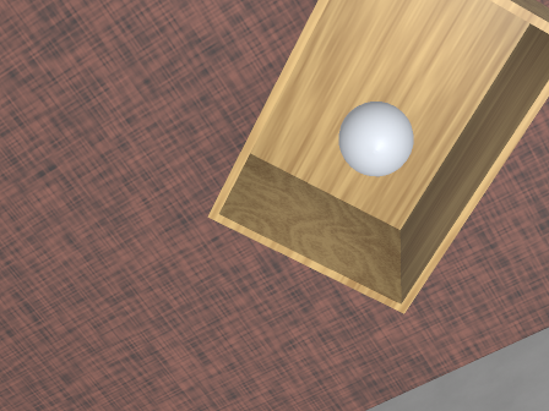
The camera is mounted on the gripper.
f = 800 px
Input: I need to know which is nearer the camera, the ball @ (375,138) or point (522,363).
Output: The ball @ (375,138) is closest.
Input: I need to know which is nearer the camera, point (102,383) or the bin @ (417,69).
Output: The bin @ (417,69) is closest.
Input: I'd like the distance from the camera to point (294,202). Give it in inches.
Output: It's about 16.9 inches away.
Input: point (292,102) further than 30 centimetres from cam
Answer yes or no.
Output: yes
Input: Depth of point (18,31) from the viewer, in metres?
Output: Somewhere near 0.451 metres.
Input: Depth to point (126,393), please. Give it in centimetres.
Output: Roughly 54.0 centimetres.
